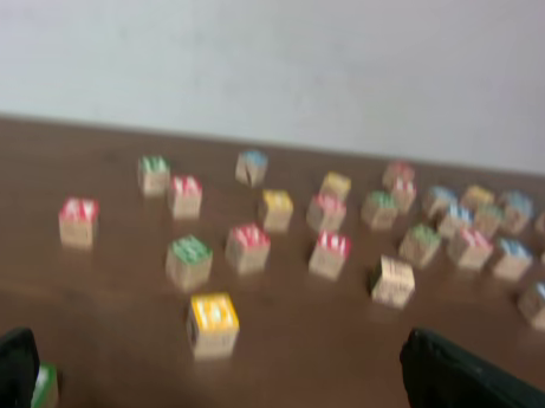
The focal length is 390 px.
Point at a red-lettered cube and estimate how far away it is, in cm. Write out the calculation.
Pixel: (78, 214)
Opposite edges: (76, 246), (80, 199)
Apparent span = √((80 - 76)² + (246 - 199)²) = 47 px
Physical span ≈ 4.4 cm
Depth = focal length × physical span / apparent span = 390 × 4.4 / 47 = 36.5 cm
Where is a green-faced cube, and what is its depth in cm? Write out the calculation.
Pixel: (188, 253)
Opposite edges: (171, 244), (206, 279)
Apparent span = √((206 - 171)² + (279 - 244)²) = 49 px
Physical span ≈ 4.5 cm
Depth = focal length × physical span / apparent span = 390 × 4.5 / 49 = 35.8 cm
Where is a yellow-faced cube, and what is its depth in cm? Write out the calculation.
Pixel: (212, 317)
Opposite edges: (210, 295), (216, 357)
Apparent span = √((216 - 210)² + (357 - 295)²) = 62 px
Physical span ≈ 4.5 cm
Depth = focal length × physical span / apparent span = 390 × 4.5 / 62 = 28.3 cm
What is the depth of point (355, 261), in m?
0.41
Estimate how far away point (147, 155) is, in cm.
53.4
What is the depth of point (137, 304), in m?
0.31
